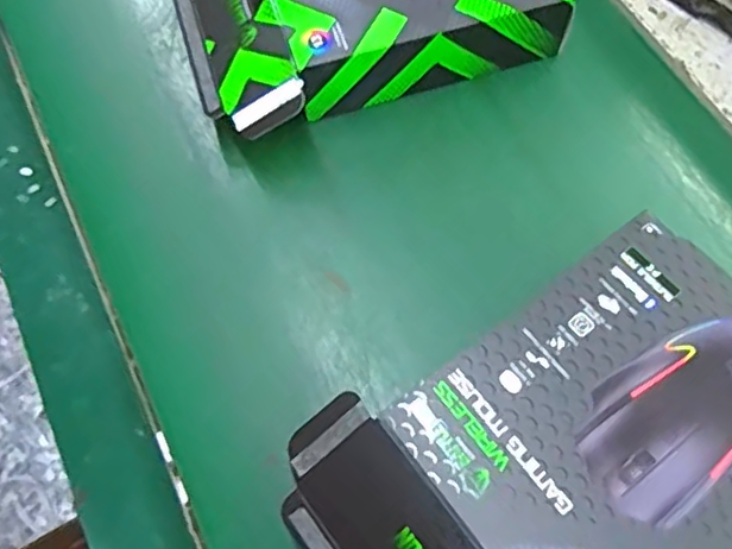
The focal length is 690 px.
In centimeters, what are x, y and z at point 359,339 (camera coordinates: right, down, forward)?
(-0.3, 3.8, 40.2)

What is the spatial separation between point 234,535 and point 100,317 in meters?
0.15

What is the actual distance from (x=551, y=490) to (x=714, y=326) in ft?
0.38

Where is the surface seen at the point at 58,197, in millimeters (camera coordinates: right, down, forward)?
(-194, -49, 444)

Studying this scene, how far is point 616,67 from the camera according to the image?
468 millimetres

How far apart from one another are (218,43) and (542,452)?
31.8 centimetres

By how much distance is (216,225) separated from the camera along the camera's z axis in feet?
1.43

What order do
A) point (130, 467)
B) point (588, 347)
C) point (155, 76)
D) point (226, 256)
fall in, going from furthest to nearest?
point (155, 76) > point (226, 256) > point (130, 467) > point (588, 347)

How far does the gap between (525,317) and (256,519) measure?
0.587ft

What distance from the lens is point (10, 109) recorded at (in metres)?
0.47

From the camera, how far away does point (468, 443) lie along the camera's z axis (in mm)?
316

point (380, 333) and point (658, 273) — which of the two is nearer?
point (658, 273)

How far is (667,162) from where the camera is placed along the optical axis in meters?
0.43

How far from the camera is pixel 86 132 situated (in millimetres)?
460

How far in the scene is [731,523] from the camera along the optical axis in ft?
0.97

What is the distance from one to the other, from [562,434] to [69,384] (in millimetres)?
267

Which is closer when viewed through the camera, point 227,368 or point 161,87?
point 227,368

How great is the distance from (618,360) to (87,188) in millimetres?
335

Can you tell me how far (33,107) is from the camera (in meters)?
0.47

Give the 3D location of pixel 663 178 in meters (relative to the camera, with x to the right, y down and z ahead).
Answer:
(0.190, -0.061, 0.429)

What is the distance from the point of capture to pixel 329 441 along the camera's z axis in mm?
334

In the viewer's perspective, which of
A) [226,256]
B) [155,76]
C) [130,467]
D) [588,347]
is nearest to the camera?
[588,347]

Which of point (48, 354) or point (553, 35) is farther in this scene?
point (553, 35)
